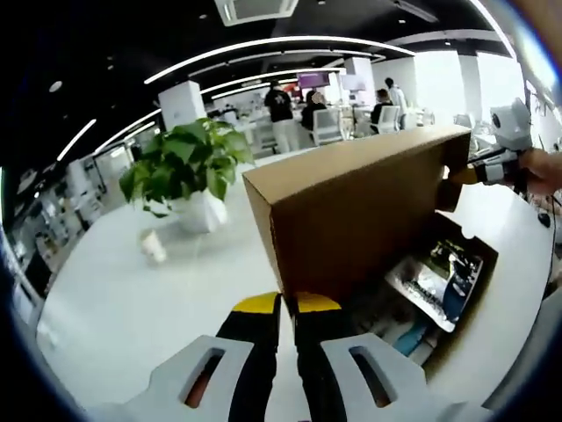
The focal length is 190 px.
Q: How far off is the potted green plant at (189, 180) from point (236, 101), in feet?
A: 20.9 feet
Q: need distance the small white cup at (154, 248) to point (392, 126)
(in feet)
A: 10.9 feet
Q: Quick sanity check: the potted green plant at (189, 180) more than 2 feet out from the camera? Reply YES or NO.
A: NO
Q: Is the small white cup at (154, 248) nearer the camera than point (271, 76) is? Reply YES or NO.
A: YES
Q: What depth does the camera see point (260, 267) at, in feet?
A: 1.2 feet
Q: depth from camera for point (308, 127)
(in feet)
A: 8.5 feet
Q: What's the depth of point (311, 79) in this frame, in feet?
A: 8.9 feet
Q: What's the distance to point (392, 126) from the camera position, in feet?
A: 8.2 feet
